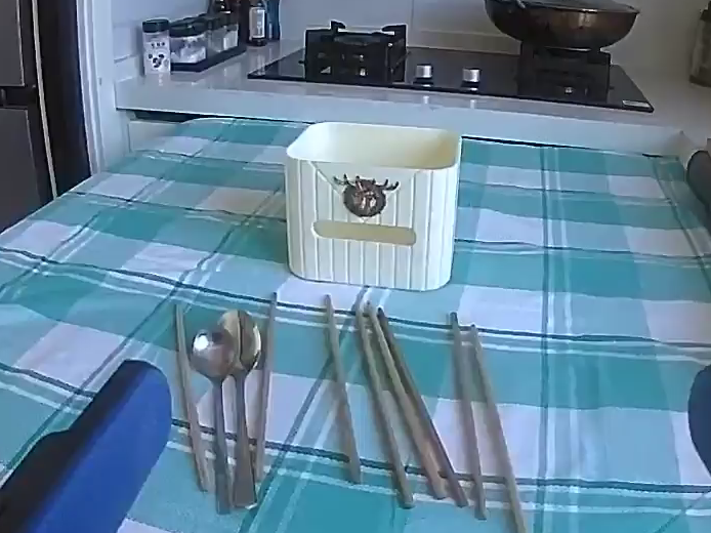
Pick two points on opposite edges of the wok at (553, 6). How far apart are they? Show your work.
True span ≈ 29.8 cm
Edge pixels: (484, 2), (637, 12)
Apparent span = √((637 - 484)² + (12 - 2)²) = 153 px
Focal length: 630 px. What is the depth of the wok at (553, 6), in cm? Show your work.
Distance = focal length · true span / apparent span = 630 · 29.8 / 153 = 122.7 cm
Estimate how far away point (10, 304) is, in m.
0.51
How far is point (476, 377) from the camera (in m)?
0.48
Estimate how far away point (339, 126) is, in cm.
67.9
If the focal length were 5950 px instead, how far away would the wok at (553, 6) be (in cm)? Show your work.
Distance = focal length · true span / apparent span = 5950 · 29.8 / 153 = 1158.9 cm
